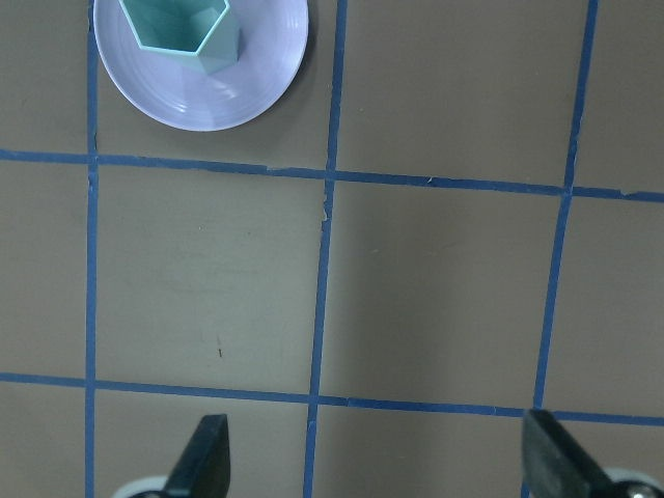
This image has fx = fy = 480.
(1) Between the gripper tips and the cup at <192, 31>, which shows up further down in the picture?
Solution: the gripper tips
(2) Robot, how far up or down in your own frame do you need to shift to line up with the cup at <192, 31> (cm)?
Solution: 23.5 cm up
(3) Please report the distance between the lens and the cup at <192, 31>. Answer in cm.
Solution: about 46.9 cm
